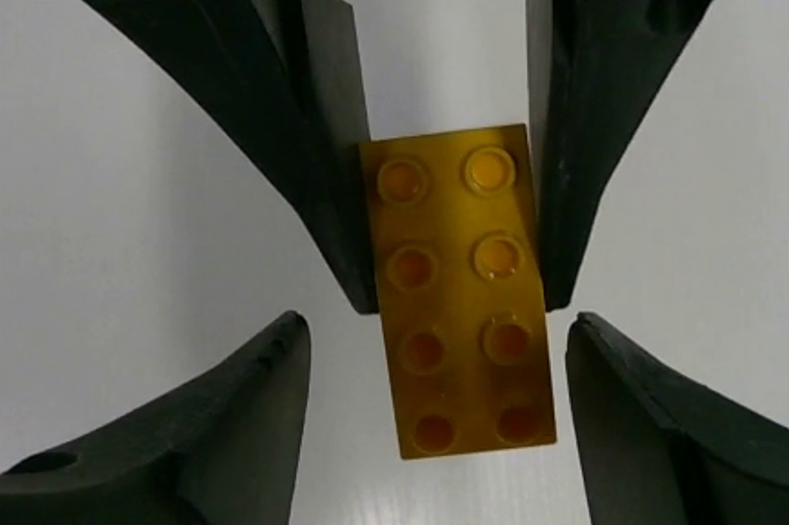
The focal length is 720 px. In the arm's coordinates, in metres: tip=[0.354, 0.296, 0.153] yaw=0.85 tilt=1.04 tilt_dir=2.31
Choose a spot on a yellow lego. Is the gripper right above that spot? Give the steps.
Yellow lego: pixel (451, 198)
Where the gripper would land: (434, 329)
Offset right in the image ≈ -0.003 m
Offset up in the image ≈ 0.020 m
Image right, in the arm's axes = (cos(yaw), sin(yaw)) = (cos(0.85), sin(0.85)) = (0.660, 0.751)
Image up, in the arm's axes = (-sin(yaw), cos(yaw)) = (-0.751, 0.660)
Move = offset right · image right + offset up · image up = -0.003 · (0.660, 0.751) + 0.020 · (-0.751, 0.660) = (-0.017, 0.011) m
New position = tip + move = (0.354, 0.296) + (-0.017, 0.011) = (0.337, 0.307) m
Distance to move = √((-0.017)² + 0.011²) = 0.02025 m
Lined up (within 0.02 m)? 0.02025 ≥ 0.02, so no
